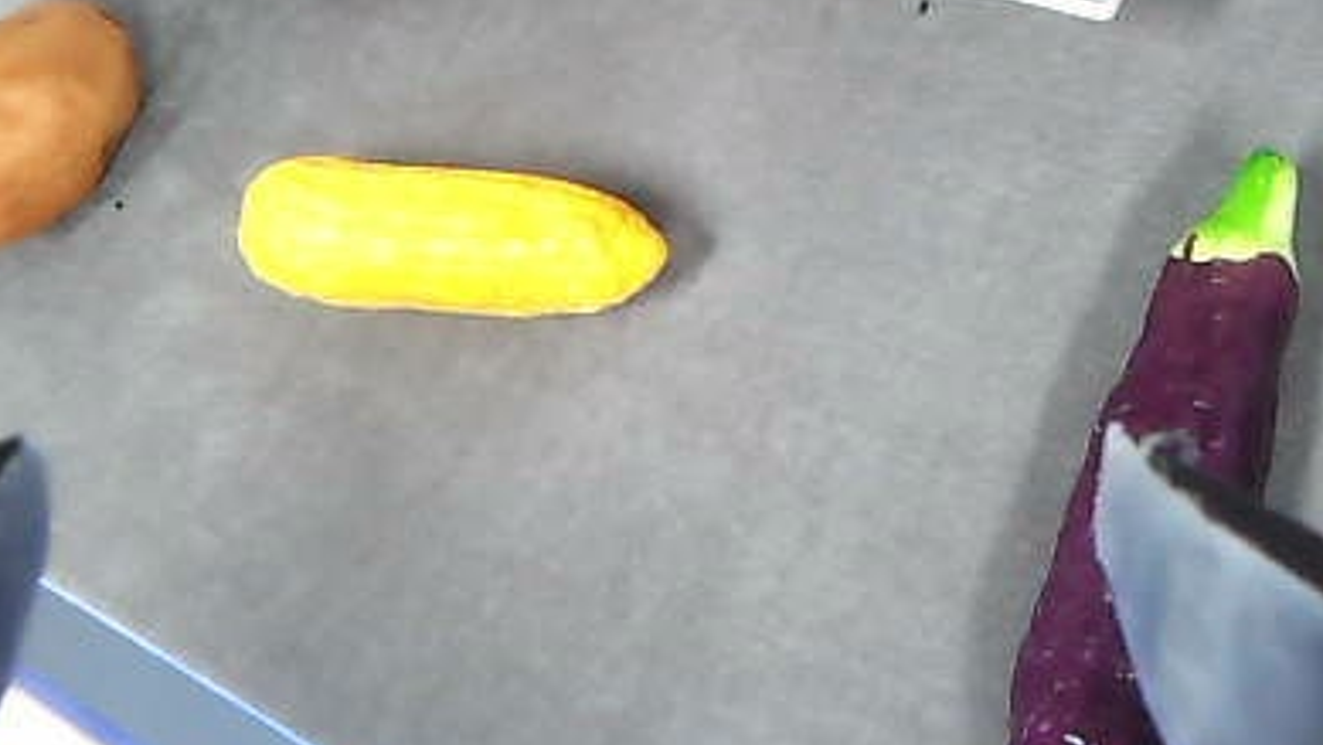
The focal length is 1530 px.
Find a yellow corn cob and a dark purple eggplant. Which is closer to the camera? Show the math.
Yellow corn cob: pixel (450, 236), depth: about 42.1 cm
Dark purple eggplant: pixel (1076, 634), depth: about 32.8 cm
Comparison: 32.8 < 42.1
Answer: dark purple eggplant
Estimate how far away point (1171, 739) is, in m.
0.121
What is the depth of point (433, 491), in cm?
44.0
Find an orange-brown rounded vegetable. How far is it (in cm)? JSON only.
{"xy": [8, 127], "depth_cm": 49.4}
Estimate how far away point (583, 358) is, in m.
0.436
